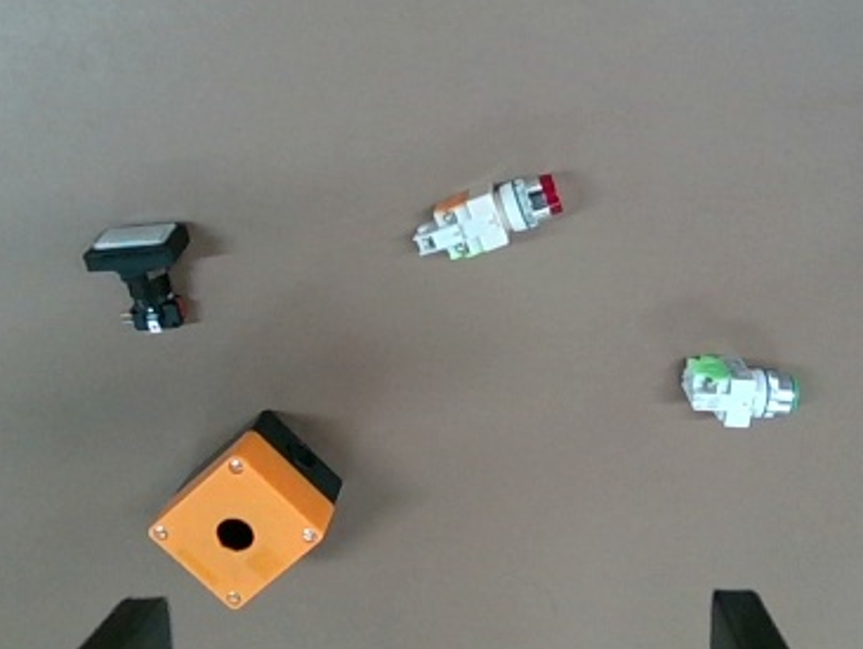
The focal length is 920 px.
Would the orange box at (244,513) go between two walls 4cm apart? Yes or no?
No.
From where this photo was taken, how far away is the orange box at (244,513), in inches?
It's 20.6in away.
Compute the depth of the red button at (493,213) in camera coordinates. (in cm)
Approximately 50.0cm.
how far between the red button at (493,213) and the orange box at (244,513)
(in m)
My estimate is 0.224m.
